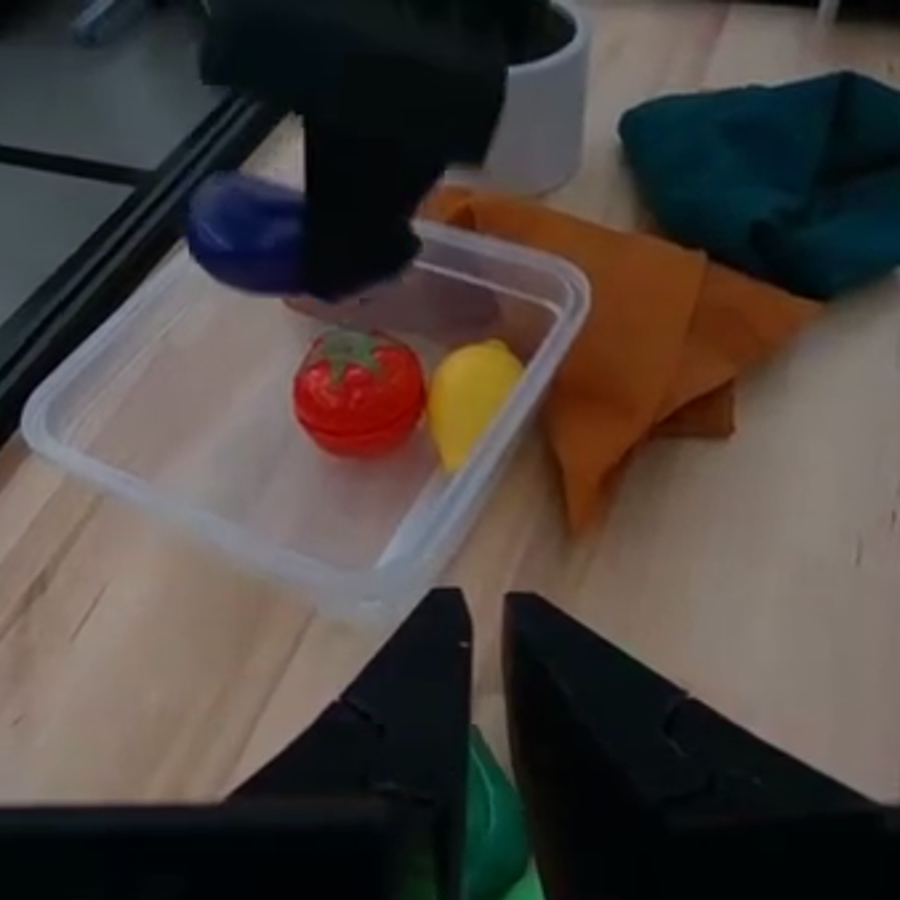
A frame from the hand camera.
**Question:** Is the tomato at column 358, row 392 narrow enough for fingers limited to a 0.024 m opening?
**Answer:** no

**Question:** Horizontally in the photo, is the path from the tupperware to the tomato at column 358, row 392 to the right or to the left?
**Answer:** right

